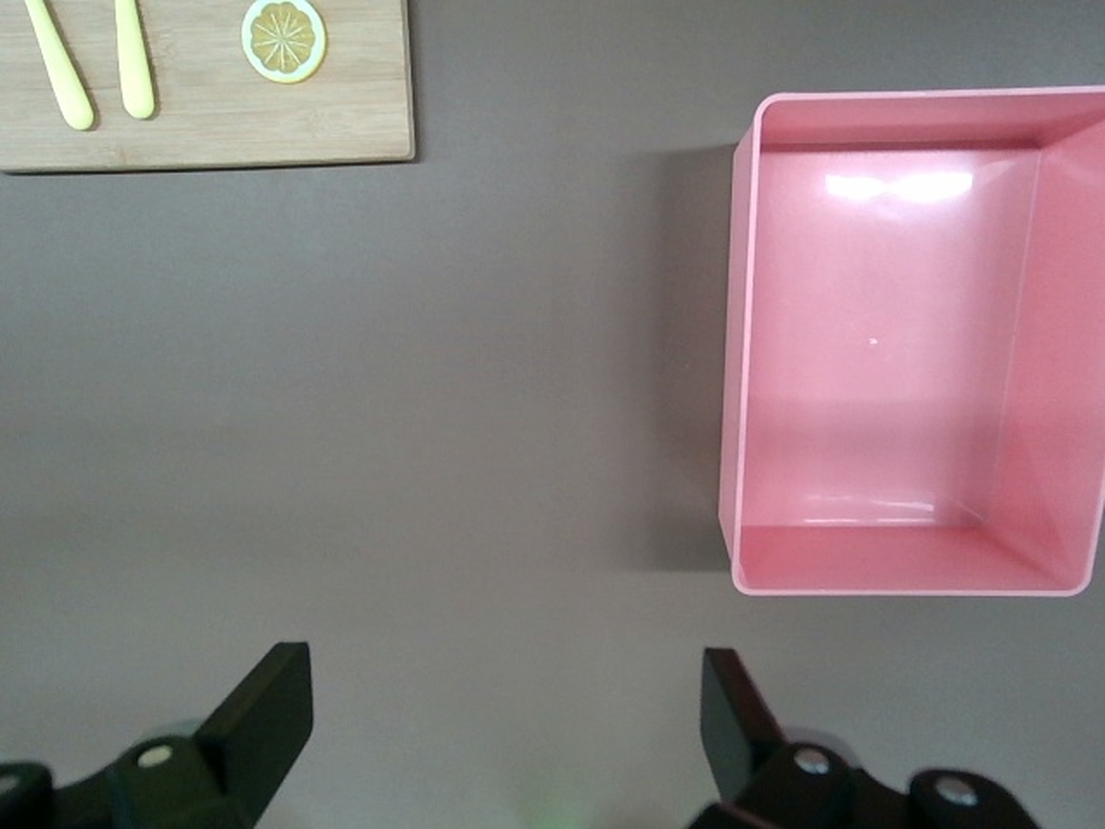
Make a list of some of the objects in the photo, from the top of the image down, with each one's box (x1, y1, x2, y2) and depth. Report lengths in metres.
wooden cutting board: [0, 0, 414, 171], 0.490 m
lemon slice: [242, 0, 326, 83], 0.477 m
yellow-handled utensil: [26, 0, 95, 130], 0.483 m
yellow-handled utensil: [116, 0, 155, 119], 0.483 m
pink plastic bin: [720, 88, 1105, 596], 0.523 m

